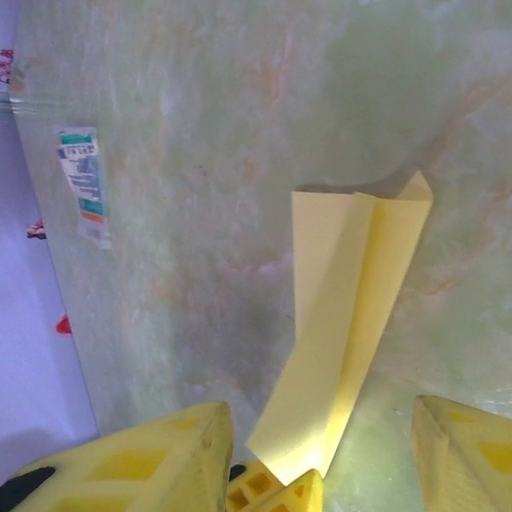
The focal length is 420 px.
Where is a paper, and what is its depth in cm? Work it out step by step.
Location: (349, 288)
Edge pixels: (265, 464), (364, 194)
Size in pixels = √((364 − 265)² + (464 − 194)²) = 288 px
Actual size ≈ 13.8 cm
Depth = focal length × actual size / size in pixels = 420 × 13.8 / 288 = 20.1 cm
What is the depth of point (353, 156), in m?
0.182
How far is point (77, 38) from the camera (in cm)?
40.3
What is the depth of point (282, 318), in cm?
23.9
